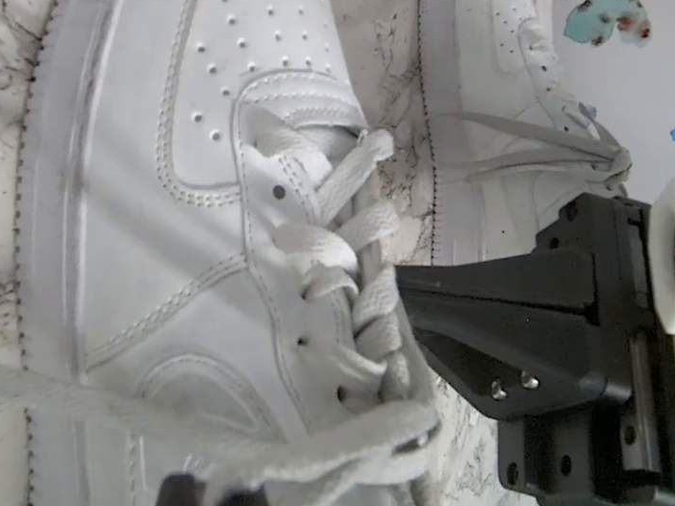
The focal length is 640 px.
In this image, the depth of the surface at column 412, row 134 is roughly 43.7cm.
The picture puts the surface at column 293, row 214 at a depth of 17.1cm.
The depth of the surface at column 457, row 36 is 43.3cm.
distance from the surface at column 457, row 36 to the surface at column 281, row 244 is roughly 31.2cm
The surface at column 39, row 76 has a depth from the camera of 17.1cm.
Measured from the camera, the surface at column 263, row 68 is 17.6cm away.
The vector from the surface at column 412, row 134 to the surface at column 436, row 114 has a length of 3.0cm.
